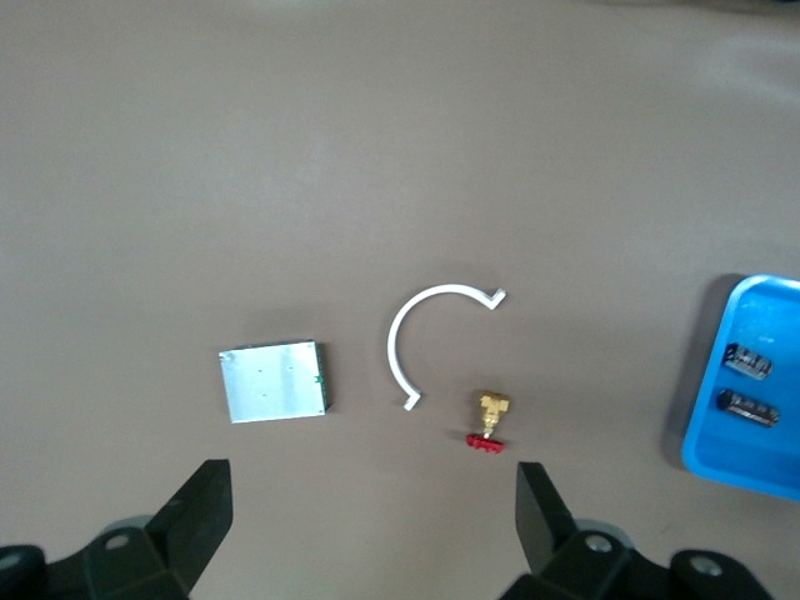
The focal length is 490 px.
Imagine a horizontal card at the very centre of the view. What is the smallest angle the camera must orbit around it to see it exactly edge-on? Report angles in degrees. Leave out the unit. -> 82
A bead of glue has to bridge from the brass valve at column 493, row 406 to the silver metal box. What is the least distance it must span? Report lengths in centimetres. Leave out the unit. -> 18.7
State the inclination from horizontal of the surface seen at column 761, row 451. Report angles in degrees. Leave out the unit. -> 1
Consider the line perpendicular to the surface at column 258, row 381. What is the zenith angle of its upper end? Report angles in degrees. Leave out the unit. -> 0
